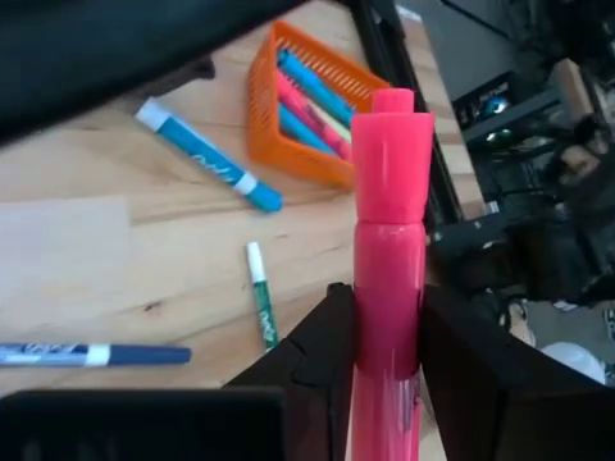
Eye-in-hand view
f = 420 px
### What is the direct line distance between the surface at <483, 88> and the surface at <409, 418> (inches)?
Approximately 95.2in

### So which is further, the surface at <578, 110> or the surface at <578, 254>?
The surface at <578, 110>

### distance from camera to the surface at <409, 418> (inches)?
Approximately 3.8in

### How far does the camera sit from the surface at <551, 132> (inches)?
Approximately 92.2in

